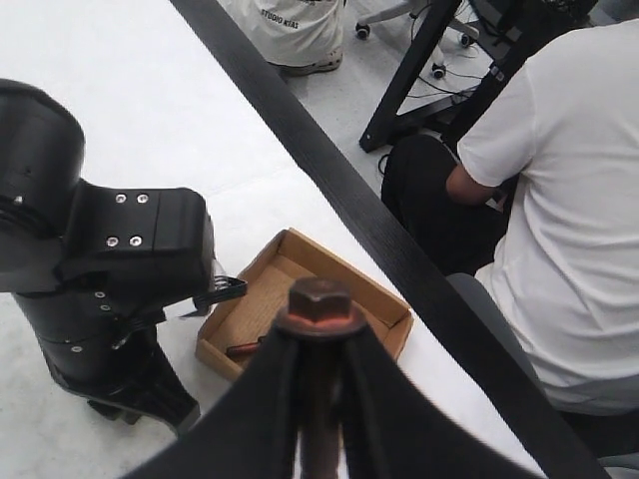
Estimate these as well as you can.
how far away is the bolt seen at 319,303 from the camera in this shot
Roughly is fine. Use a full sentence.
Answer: The bolt seen at 319,303 is at a depth of 0.10 metres.
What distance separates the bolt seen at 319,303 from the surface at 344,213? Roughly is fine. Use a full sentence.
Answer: Measured in 3D, the distance from the bolt seen at 319,303 to the surface at 344,213 is 0.49 metres.
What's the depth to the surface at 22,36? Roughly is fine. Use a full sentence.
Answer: The camera sees the surface at 22,36 at a depth of 0.59 metres.
